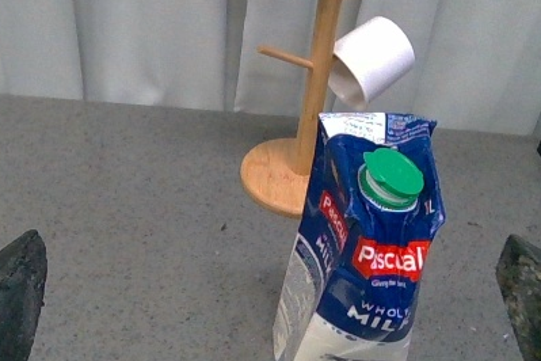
Query: If the camera's view of one object were obstructed by the other after lining them up, which would be getting obstructed, the green cap at column 391, row 178 or the cup?
Result: the cup
Query: Does the cup fail to be nearer the lens than the green cap at column 391, row 178?
Result: yes
Query: Suppose a robot must pull the cup, not push it, so it ends up further off-centre in the image. Which side of the cup should the gripper hold, right or left?
Result: right
